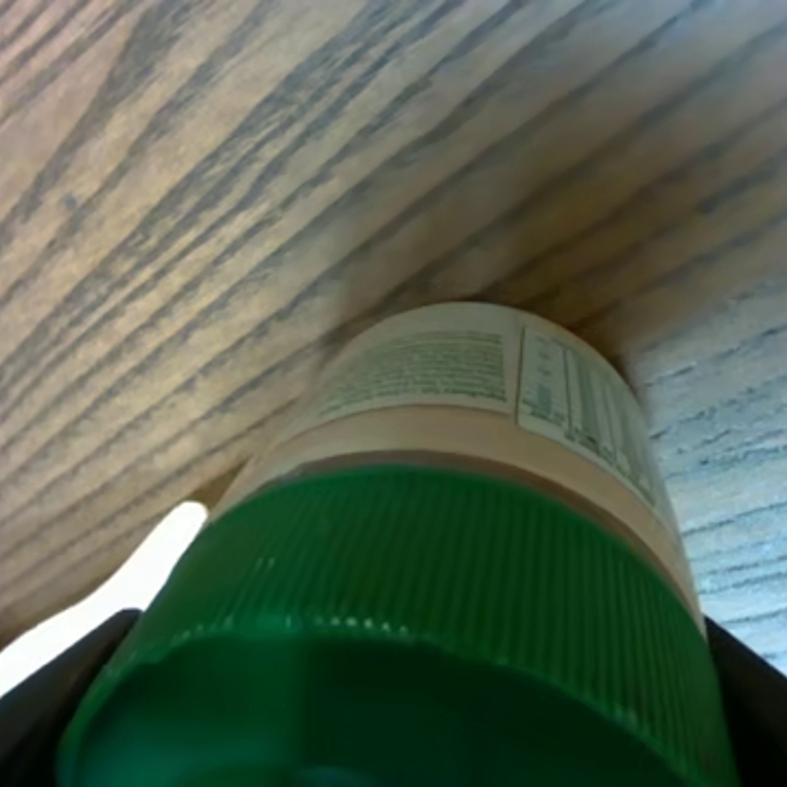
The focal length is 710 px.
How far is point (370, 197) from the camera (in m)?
0.129
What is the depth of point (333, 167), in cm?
12.9
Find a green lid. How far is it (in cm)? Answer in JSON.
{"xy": [405, 632], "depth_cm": 5.5}
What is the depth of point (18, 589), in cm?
20.0
